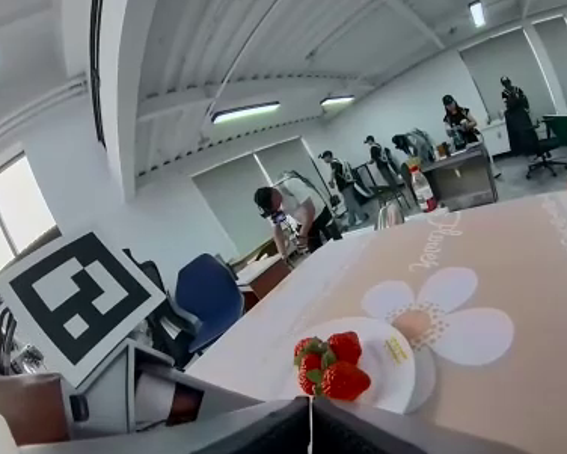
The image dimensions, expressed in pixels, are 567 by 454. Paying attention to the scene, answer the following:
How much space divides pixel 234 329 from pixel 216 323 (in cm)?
109.1

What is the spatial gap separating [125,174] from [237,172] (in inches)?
87.80

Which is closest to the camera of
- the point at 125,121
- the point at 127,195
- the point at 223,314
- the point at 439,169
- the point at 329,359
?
the point at 329,359

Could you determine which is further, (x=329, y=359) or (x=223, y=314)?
(x=223, y=314)

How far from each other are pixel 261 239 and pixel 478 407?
4710 mm

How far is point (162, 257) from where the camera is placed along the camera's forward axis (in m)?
3.726

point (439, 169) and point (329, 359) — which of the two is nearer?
point (329, 359)

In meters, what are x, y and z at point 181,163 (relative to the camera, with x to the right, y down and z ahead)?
(-1.893, -1.230, 4.247)

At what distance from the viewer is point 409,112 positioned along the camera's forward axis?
437.6cm

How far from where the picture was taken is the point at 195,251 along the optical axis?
4.026m

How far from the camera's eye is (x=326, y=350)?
16.0 centimetres

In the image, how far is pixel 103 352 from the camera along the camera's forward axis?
80 millimetres

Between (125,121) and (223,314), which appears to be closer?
(223,314)

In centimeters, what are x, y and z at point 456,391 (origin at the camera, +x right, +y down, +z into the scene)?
(10.9, 9.9, 9.3)

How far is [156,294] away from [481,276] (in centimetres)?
26.9

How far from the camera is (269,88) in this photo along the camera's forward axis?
10.836ft

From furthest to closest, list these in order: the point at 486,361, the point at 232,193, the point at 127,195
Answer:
1. the point at 232,193
2. the point at 127,195
3. the point at 486,361

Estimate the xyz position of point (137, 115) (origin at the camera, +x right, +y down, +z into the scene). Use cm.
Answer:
(-152.5, -123.4, 223.7)

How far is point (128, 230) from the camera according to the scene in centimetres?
357.2

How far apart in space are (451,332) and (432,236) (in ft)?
0.662

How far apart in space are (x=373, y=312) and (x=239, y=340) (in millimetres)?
238

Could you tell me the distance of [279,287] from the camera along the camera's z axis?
0.481 metres

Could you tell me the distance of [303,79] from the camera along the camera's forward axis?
3711 mm
